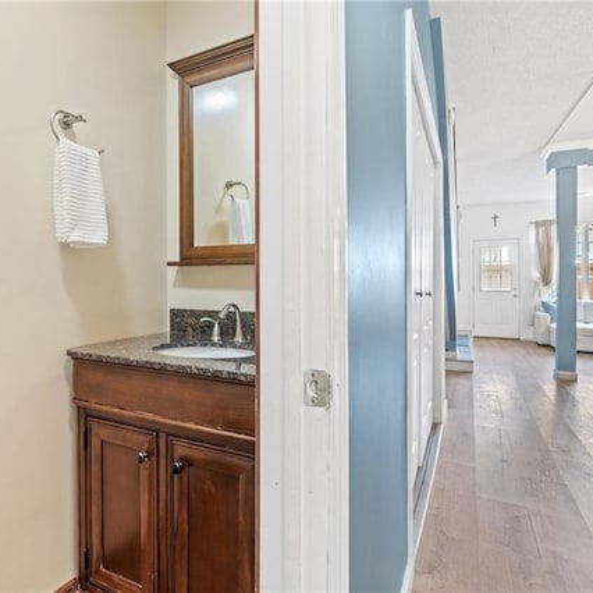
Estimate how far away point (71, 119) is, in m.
1.50
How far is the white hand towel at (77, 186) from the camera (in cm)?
147.0
